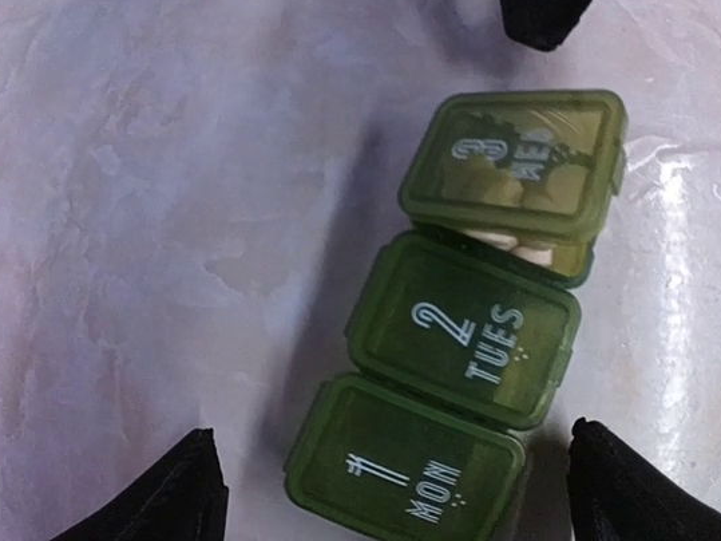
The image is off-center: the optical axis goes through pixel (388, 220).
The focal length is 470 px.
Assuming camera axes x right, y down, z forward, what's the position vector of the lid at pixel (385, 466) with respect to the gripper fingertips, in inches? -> -0.1, -0.3, -0.7
